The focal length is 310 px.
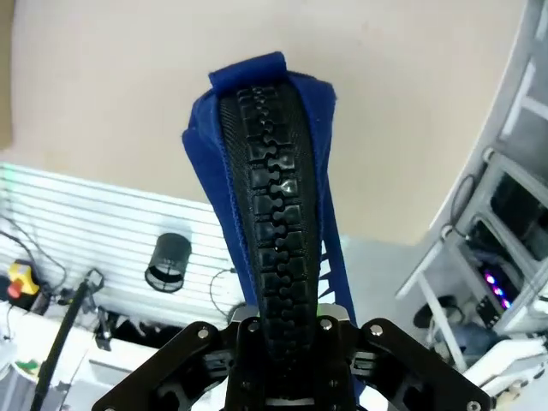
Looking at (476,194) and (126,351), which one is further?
(476,194)

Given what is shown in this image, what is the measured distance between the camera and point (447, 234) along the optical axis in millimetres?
1429

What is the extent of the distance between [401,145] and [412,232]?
0.165 meters

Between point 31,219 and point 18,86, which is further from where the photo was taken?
point 31,219

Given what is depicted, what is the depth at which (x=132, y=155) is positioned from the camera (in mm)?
385

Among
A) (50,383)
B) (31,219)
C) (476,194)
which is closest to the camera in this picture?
(50,383)

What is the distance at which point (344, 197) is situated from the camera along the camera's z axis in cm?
43.9

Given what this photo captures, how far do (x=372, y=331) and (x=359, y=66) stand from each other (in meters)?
0.325

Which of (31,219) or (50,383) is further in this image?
(31,219)

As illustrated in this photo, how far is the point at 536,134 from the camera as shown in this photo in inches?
45.24

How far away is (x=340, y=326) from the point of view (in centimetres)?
10.7

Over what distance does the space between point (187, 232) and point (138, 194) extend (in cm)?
12.8

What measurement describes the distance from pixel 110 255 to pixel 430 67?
0.731 meters

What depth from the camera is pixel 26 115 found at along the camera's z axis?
333 mm

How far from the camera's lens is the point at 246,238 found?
0.295 feet

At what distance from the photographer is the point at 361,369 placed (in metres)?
0.101

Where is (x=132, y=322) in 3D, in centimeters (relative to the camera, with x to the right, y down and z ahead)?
(-39.8, 31.0, 77.5)

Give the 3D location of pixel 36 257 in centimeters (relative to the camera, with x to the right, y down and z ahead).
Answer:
(-63.6, 12.1, 65.7)

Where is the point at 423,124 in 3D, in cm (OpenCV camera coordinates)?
(20.3, -11.9, 38.1)

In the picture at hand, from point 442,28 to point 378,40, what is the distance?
93mm

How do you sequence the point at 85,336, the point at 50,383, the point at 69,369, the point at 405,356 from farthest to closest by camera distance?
the point at 69,369, the point at 85,336, the point at 50,383, the point at 405,356

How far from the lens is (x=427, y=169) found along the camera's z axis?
42.1cm

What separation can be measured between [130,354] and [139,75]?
27.68 inches
